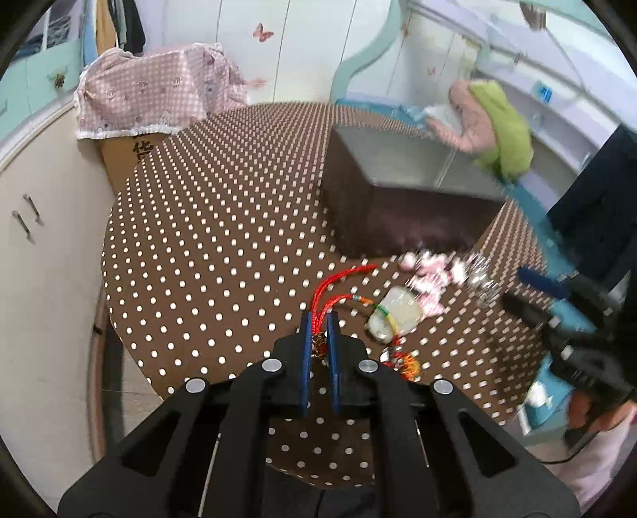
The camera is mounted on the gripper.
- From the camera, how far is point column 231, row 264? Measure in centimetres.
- About 16.3 centimetres.
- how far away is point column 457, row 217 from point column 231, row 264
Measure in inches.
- About 6.8 inches.
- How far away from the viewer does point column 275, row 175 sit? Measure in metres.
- About 0.240 metres.
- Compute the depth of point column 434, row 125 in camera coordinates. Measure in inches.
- About 49.5 inches.
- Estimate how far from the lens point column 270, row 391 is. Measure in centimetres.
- About 6.6 centimetres.
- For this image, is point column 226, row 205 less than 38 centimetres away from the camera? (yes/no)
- Yes.
